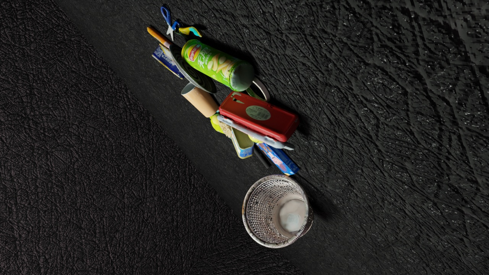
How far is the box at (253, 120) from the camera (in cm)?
85.4
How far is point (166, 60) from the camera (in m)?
1.113
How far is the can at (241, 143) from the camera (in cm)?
114.8
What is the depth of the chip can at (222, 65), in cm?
84.5
